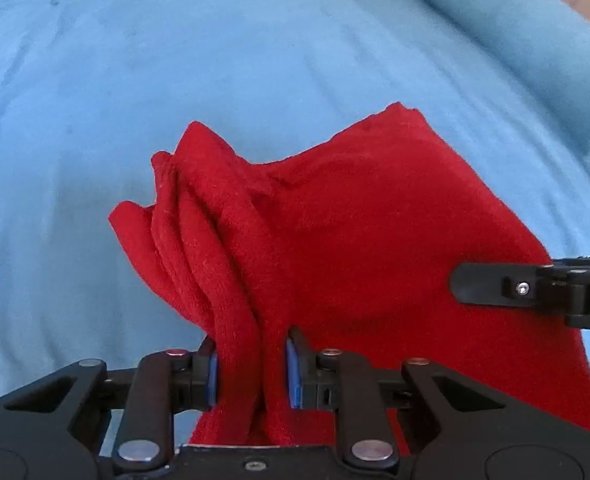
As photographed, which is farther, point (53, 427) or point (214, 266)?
point (214, 266)

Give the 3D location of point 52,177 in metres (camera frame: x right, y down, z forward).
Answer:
(-0.194, -0.051, 0.269)

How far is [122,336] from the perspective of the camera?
0.218m

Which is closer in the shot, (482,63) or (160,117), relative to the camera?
(160,117)

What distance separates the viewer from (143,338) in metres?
0.221

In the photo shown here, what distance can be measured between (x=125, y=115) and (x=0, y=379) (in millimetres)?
253

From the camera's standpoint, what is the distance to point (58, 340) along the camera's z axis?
0.671 ft

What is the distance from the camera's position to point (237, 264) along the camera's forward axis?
0.480 ft

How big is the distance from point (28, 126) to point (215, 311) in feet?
0.990

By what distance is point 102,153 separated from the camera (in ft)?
0.966

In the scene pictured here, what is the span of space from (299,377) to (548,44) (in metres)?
0.726

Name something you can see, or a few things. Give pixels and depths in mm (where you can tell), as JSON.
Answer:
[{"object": "red garment", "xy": [367, 239]}, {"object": "blue bedspread", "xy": [49, 117], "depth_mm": 304}, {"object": "rolled blue blanket", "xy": [499, 0], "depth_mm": 587}]

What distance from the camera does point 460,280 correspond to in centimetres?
17.5

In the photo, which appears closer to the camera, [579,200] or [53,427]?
[53,427]

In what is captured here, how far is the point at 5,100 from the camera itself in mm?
304

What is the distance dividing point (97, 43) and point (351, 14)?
0.418 metres

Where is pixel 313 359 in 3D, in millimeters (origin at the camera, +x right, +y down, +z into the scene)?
(5, 34, 108)

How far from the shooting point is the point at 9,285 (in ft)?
0.696
